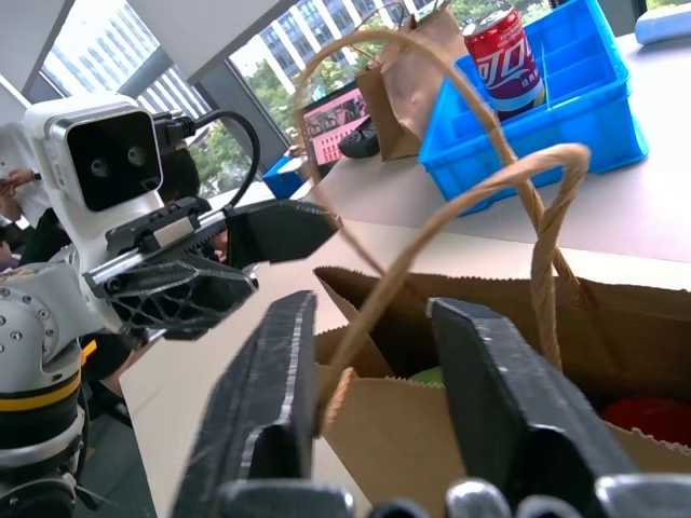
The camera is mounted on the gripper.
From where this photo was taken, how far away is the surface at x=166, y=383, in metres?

0.581m

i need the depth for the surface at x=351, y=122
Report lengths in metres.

1.086m

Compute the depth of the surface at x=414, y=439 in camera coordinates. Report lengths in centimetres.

17.5cm

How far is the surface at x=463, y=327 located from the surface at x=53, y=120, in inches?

7.1in

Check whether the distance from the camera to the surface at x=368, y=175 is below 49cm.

no

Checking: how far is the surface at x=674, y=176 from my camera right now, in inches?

14.4in

